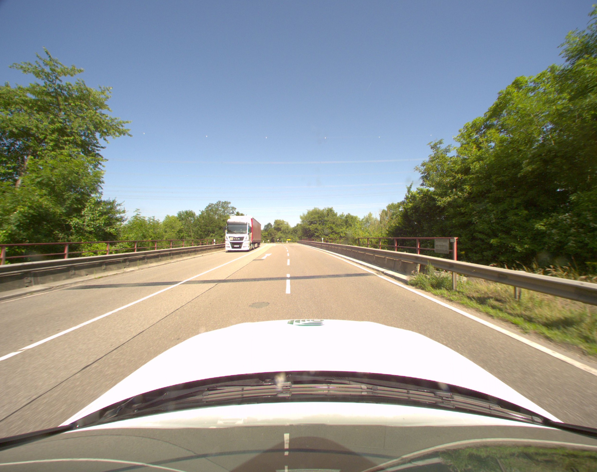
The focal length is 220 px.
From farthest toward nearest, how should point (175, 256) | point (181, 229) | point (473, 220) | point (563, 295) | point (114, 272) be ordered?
point (181, 229)
point (175, 256)
point (114, 272)
point (473, 220)
point (563, 295)

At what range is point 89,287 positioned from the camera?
711 centimetres

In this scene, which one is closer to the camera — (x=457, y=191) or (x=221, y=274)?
(x=221, y=274)

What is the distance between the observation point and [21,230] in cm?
922

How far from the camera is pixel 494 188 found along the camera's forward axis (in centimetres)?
835

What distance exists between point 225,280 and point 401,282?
5922 millimetres

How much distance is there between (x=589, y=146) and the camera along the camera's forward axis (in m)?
6.24

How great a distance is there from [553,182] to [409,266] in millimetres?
4878

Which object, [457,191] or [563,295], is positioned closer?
[563,295]

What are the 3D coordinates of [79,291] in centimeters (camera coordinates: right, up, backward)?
(-658, -167, -660)

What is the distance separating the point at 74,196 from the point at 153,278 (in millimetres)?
8377

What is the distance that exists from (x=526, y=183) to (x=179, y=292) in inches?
475

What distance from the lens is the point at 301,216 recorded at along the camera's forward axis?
70.3 metres

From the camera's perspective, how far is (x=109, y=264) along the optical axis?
988 cm

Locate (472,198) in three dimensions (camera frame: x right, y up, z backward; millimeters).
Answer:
(7143, 1514, -9418)

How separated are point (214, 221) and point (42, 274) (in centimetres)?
5325

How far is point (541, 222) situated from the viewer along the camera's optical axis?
22.1ft

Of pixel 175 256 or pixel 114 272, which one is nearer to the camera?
pixel 114 272

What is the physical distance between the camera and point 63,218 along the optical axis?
10.9 m

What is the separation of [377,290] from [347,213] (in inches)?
2509

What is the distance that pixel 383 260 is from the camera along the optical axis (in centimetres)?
999

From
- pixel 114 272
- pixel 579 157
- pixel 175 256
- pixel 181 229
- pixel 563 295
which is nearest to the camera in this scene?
pixel 563 295

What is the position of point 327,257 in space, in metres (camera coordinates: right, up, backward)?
(1.70, -1.57, -15.40)
